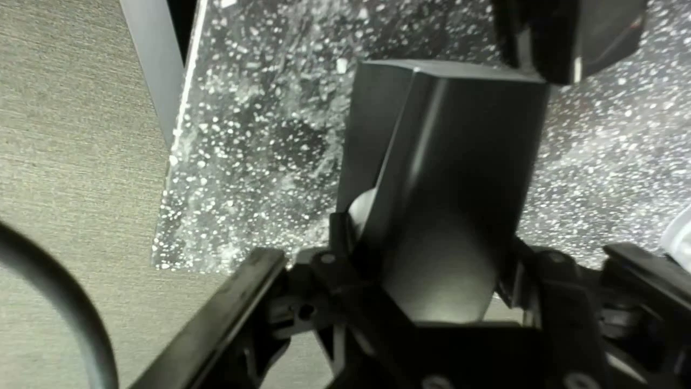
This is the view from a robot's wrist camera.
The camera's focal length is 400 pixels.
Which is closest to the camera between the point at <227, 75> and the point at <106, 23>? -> point at <227, 75>
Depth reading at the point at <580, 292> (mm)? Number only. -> 101
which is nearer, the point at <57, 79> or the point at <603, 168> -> point at <603, 168>
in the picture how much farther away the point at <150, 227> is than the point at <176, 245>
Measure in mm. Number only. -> 1043
